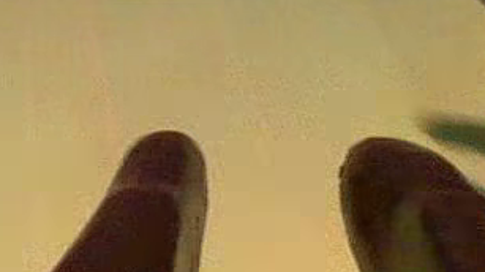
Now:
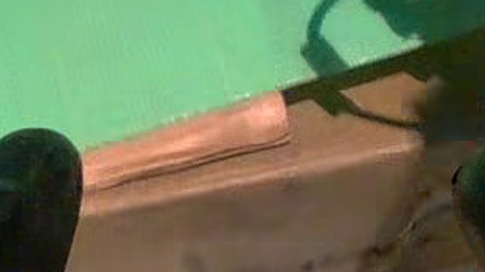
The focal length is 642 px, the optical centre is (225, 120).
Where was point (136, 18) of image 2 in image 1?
[307, 195]
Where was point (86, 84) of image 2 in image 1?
[259, 265]
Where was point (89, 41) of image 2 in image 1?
[258, 218]
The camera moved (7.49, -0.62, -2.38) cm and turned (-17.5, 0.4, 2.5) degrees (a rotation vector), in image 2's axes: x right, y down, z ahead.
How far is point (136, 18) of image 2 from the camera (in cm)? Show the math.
Same point in image 1: (307, 195)
Lens distortion: small
Corrected for the turn = (307, 195) rotated by (17.5, -0.4, -2.5) degrees = (302, -6)
Shift in x = 302 − 136 = 166 px
Pixels from centre = 302 − 225 = 77 px
Depth = (focal length × move right − pixels from centre × move ahead) ÷ shift = (642 × 7.49 − 77 × (-2.38)) ÷ 166 = (4808.58 − (-183.26)) ÷ 166 = 4991.84 ÷ 166 = 30.1 cm
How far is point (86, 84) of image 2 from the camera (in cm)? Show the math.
Same point in image 1: (259, 265)
Lens distortion: small
Corrected for the turn = (259, 265) rotated by (17.5, -0.4, -2.5) degrees = (256, 65)
Shift in x = 256 − 86 = 170 px
Pixels from centre = 256 − 225 = 31 px
Depth = (focal length × move right − pixels from centre × move ahead) ÷ shift = (642 × 7.49 − 31 × (-2.38)) ÷ 170 = (4808.58 − (-73.78)) ÷ 170 = 4882.36 ÷ 170 = 28.7 cm
